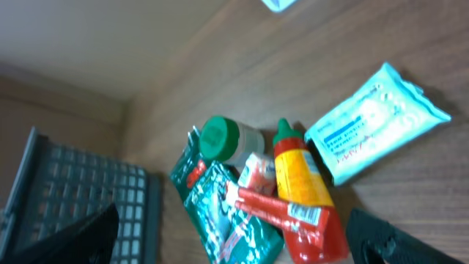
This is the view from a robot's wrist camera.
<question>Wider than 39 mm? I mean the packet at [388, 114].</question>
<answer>Yes.</answer>
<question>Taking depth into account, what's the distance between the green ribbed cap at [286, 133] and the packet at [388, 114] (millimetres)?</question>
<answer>114 mm.</answer>
